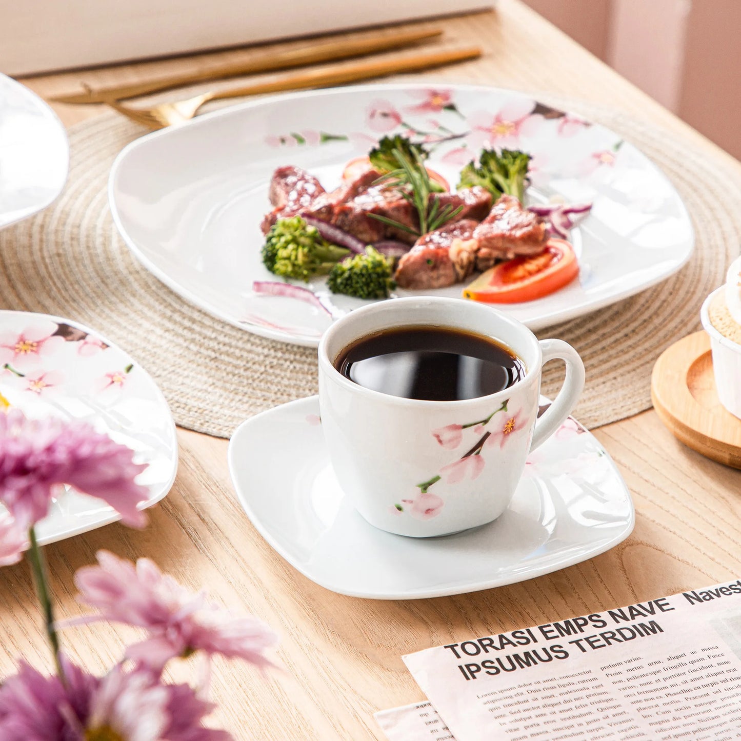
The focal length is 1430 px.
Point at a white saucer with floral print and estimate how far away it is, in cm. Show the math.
Position in the image: (416, 568)
Endpoints: (241, 500), (632, 527)
Span in the image = sqrt((632 - 241)^2 + (527 - 500)^2) = 392 px
Real span ≈ 14.2 cm
Distance = focal length * real span / span in the image = 1430 * 14.2 / 392 = 51.8 cm
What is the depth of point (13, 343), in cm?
58.8
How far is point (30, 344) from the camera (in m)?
0.588
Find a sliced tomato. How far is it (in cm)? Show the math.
Position in the image: (527, 276)
Endpoints: (464, 298), (576, 258)
Span in the image = sqrt((576 - 464)^2 + (298 - 258)^2) = 119 px
Real span ≈ 5.4 cm
Distance = focal length * real span / span in the image = 1430 * 5.4 / 119 = 64.9 cm
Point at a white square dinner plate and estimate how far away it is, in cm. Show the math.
Position in the image: (331, 127)
Endpoints: (109, 194), (678, 194)
Span in the image = 678 - 109 = 569 px
Real span ≈ 28.7 cm
Distance = focal length * real span / span in the image = 1430 * 28.7 / 569 = 72.1 cm
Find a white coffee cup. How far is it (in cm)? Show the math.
Position in the image: (436, 436)
Endpoints: (334, 469), (581, 360)
Span in the image = sqrt((581 - 334)^2 + (469 - 360)^2) = 270 px
Real span ≈ 9.4 cm
Distance = focal length * real span / span in the image = 1430 * 9.4 / 270 = 49.8 cm
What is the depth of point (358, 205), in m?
0.689
